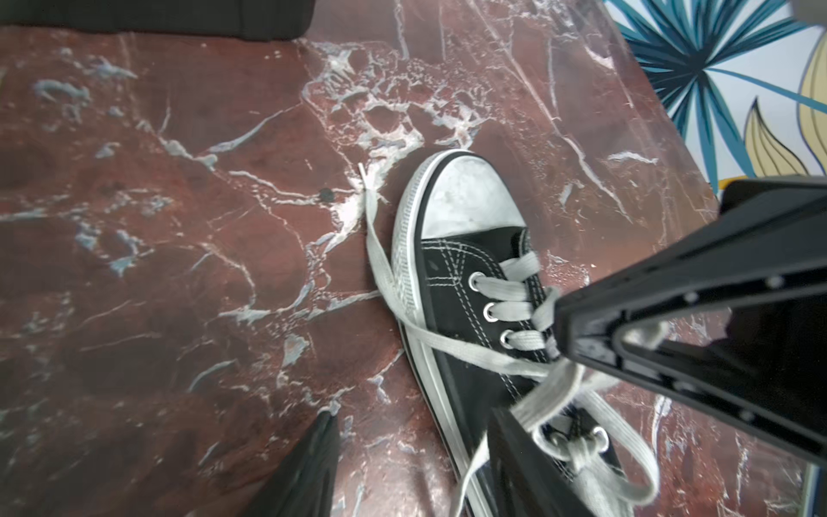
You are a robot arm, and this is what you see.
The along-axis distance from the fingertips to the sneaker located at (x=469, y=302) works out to 0.063 m.
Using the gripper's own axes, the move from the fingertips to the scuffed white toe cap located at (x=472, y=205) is 0.033 m to the right, 0.040 m up and 0.091 m forward.
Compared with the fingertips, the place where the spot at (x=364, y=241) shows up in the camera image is higher.
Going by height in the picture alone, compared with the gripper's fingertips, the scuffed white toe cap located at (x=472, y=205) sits higher.
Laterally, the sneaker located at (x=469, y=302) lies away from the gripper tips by 0.030 m to the right.
